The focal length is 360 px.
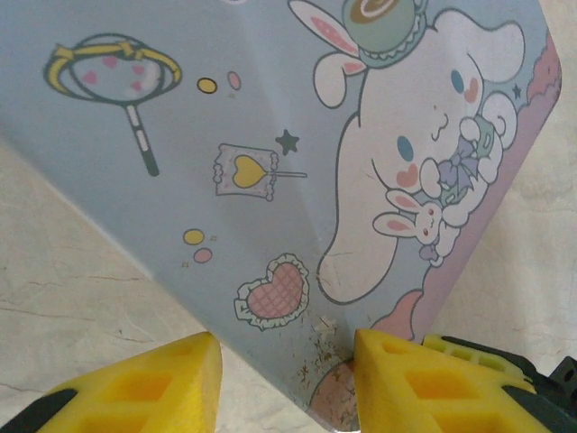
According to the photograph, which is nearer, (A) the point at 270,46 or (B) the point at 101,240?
(A) the point at 270,46

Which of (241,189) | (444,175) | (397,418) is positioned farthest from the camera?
(444,175)

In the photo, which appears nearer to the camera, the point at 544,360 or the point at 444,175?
the point at 444,175

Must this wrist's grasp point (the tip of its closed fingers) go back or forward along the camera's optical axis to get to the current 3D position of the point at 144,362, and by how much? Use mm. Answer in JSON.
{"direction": "back", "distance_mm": 20}

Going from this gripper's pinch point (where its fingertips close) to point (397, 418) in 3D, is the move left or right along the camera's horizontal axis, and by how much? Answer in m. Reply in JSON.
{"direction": "right", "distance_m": 0.019}

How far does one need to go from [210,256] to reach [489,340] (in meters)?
0.257

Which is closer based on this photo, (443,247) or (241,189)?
(241,189)

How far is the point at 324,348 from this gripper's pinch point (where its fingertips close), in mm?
10

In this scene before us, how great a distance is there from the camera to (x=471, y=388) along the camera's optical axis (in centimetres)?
6.4

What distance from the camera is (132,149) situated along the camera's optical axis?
70 mm

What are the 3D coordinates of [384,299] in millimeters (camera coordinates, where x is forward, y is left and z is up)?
(104, -30, -24)

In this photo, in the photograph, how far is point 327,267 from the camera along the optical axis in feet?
0.306

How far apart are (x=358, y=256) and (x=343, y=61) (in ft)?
0.172

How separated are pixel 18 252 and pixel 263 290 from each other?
89 millimetres

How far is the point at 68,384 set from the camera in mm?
65

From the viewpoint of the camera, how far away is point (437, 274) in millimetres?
115

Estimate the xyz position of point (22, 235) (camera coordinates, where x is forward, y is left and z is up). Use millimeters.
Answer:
(116, 86, -6)

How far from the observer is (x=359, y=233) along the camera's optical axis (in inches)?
3.88

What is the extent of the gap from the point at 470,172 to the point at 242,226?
0.274 feet

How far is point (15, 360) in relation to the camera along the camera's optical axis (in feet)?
0.377

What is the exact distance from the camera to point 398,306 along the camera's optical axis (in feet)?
0.351

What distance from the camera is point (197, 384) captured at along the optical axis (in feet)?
0.225

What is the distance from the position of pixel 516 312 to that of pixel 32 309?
1.026 feet

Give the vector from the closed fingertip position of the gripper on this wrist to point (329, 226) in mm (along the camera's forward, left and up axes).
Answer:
(1, -11, 33)

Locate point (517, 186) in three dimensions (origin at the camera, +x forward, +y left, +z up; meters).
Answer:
(0.275, -0.184, 0.025)

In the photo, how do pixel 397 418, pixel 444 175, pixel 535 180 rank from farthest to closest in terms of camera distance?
pixel 535 180
pixel 444 175
pixel 397 418

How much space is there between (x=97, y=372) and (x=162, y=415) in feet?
0.071
